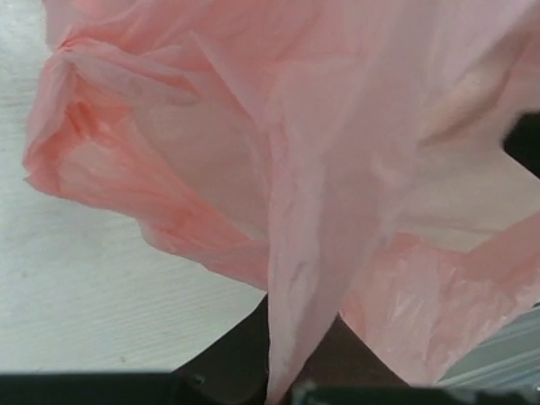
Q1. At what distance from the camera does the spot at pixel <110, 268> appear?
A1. Estimated at 25.6 cm.

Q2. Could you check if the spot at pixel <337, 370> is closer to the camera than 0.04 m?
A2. no

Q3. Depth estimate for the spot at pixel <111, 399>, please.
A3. I'd say 3.3 cm.

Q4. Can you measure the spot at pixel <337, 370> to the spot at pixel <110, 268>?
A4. I'd say 19.8 cm.

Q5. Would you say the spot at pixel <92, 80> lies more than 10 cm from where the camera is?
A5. yes

